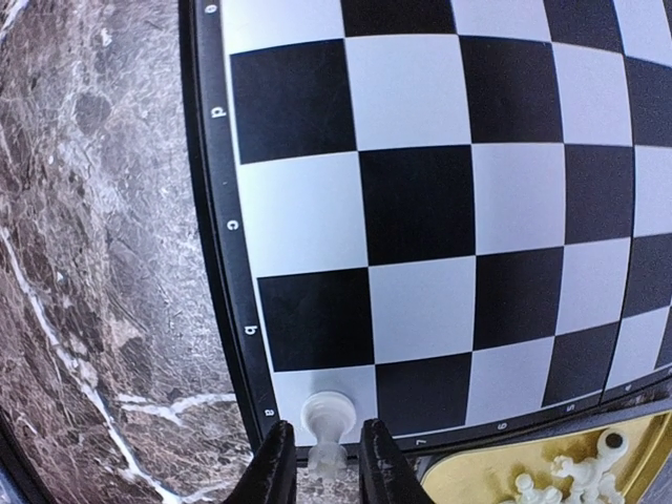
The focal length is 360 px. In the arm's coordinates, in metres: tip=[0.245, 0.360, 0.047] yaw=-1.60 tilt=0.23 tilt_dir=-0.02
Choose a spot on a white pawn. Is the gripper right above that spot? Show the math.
White pawn: pixel (328, 414)
Going straight down, the gripper lands at: (327, 435)
Error right in the image ≈ 0.000 m
Error up in the image ≈ -0.001 m
Image right, in the arm's axes = (cos(yaw), sin(yaw)) = (cos(-1.60), sin(-1.60)) = (-0.029, -1.000)
Image up, in the arm's axes = (-sin(yaw), cos(yaw)) = (1.000, -0.029)
Move = error right × image right + error up × image up = 0.000 × (-0.029, -1.000) + (-0.001) × (1.000, -0.029) = (-0.001, 0.000) m
Target = tip + move = (0.245, 0.360) + (-0.001, 0.000) = (0.244, 0.360) m
Distance to move = √((-0.001)² + 0.000²) = 0.001 m
Lined up (within 0.02 m)? 0.001 < 0.02, so yes
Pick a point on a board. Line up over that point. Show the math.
Board: pixel (433, 179)
Going straight down, the gripper lands at: (327, 435)
Error right in the image ≈ 0.028 m
Error up in the image ≈ 0.070 m
Image right, in the arm's axes = (cos(yaw), sin(yaw)) = (cos(-1.60), sin(-1.60)) = (-0.029, -1.000)
Image up, in the arm's axes = (-sin(yaw), cos(yaw)) = (1.000, -0.029)
Move = error right × image right + error up × image up = 0.028 × (-0.029, -1.000) + 0.070 × (1.000, -0.029) = (0.069, -0.030) m
Target = tip + move = (0.245, 0.360) + (0.069, -0.030) = (0.314, 0.330) m
Distance to move = √(0.069² + (-0.030)²) = 0.075 m
Lined up already (within 0.02 m)? 0.075 ≥ 0.02, so no
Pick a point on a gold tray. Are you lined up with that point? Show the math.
Gold tray: pixel (477, 477)
Going straight down, the gripper lands at: (327, 435)
Error right in the image ≈ 0.070 m
Error up in the image ≈ -0.063 m
Image right, in the arm's axes = (cos(yaw), sin(yaw)) = (cos(-1.60), sin(-1.60)) = (-0.029, -1.000)
Image up, in the arm's axes = (-sin(yaw), cos(yaw)) = (1.000, -0.029)
Move = error right × image right + error up × image up = 0.070 × (-0.029, -1.000) + (-0.063) × (1.000, -0.029) = (-0.065, -0.068) m
Target = tip + move = (0.245, 0.360) + (-0.065, -0.068) = (0.180, 0.292) m
Distance to move = √((-0.065)² + (-0.068)²) = 0.094 m
Lined up (within 0.02 m)? 0.094 ≥ 0.02, so no
